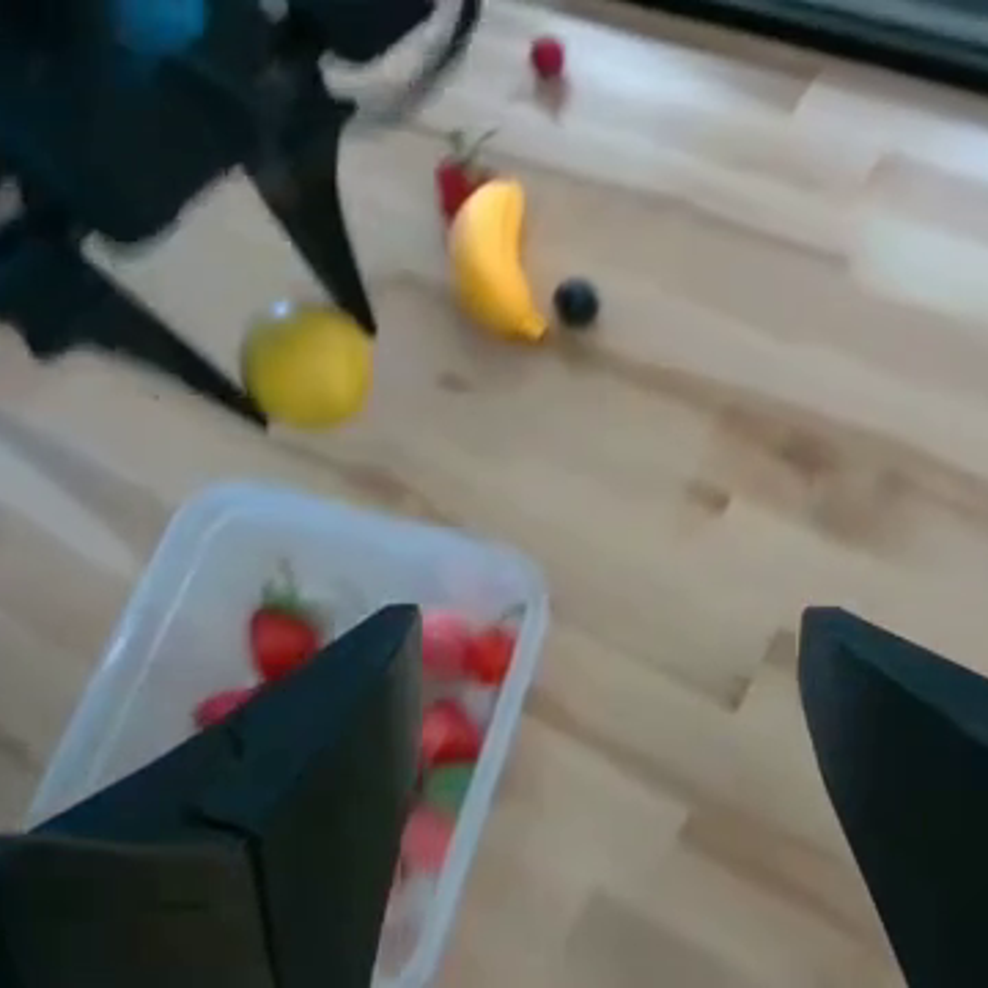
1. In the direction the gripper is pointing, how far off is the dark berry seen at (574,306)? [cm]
35.8 cm
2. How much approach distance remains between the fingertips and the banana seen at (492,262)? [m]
0.371 m
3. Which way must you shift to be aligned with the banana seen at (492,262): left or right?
left
